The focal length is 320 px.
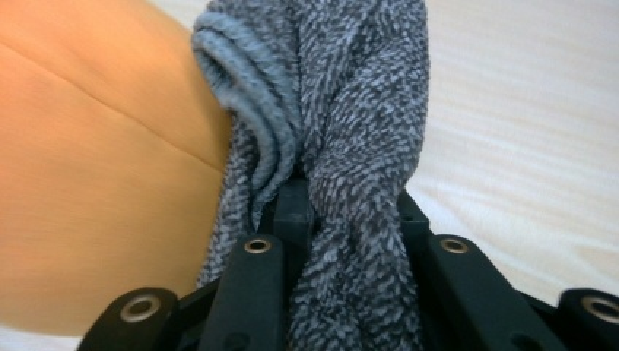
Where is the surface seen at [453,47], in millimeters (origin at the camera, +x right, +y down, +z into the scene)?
(106, -94, 233)

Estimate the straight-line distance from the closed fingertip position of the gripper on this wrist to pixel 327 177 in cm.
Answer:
3.5

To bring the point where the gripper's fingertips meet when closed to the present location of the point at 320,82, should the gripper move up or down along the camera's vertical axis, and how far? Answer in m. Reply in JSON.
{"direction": "up", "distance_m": 0.032}

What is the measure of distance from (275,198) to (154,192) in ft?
0.180

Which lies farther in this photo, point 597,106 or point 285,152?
point 597,106

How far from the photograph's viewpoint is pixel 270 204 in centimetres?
9.6

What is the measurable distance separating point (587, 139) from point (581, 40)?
0.322 ft

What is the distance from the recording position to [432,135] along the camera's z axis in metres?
0.196

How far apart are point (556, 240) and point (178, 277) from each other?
190 millimetres

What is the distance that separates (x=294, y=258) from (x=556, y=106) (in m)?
0.229

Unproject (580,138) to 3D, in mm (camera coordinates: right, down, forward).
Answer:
(174, -24, 202)

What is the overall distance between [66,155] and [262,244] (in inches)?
3.29

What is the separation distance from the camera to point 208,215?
4.55 inches

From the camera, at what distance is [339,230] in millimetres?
75

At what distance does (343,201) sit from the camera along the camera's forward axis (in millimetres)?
75

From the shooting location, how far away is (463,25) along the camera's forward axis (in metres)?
0.244

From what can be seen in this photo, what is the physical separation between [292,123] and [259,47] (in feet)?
0.077

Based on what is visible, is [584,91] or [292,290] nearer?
[292,290]

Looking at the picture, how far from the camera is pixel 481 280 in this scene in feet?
0.198

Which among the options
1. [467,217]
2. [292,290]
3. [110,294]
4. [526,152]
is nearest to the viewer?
[292,290]

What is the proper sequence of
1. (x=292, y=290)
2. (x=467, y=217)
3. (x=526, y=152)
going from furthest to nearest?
(x=526, y=152) → (x=467, y=217) → (x=292, y=290)

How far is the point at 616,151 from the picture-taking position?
0.199 metres

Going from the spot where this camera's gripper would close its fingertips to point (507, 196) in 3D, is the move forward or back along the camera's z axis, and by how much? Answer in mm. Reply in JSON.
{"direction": "forward", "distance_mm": 68}

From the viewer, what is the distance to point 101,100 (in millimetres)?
111

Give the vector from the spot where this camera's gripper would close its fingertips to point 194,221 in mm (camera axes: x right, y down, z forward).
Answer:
(-49, 10, 0)

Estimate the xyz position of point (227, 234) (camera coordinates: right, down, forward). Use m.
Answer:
(-0.024, 0.018, 0.094)

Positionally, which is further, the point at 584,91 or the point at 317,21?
the point at 584,91
